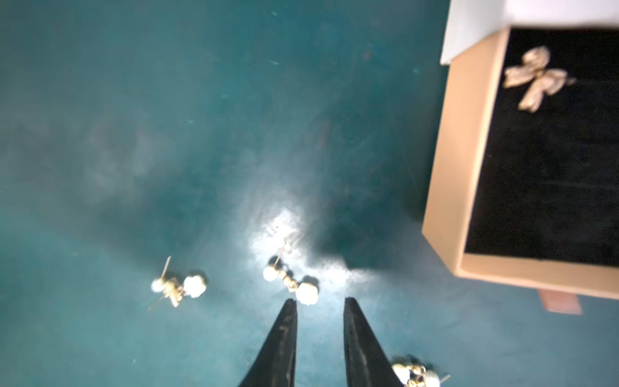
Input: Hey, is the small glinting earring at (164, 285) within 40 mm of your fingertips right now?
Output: No
